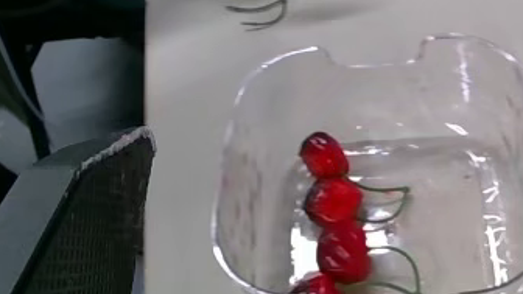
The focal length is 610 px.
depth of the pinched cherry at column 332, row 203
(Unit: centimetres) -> 33.6 centimetres
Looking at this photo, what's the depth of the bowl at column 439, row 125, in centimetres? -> 37.3 centimetres
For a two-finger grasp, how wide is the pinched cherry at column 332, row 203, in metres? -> 0.032 metres
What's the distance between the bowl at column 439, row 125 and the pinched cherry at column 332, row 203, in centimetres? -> 8.7 centimetres
